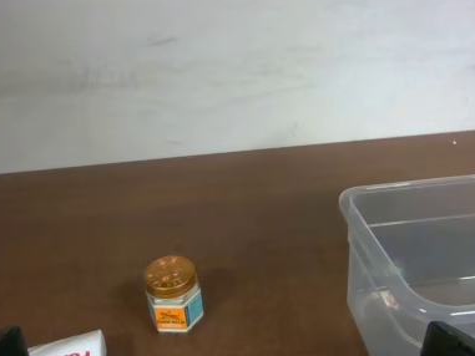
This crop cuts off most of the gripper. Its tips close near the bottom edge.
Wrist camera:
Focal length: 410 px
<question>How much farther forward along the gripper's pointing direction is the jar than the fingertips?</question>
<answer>Approx. 174 mm.</answer>
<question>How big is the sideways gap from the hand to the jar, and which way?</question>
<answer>43 mm to the left.</answer>
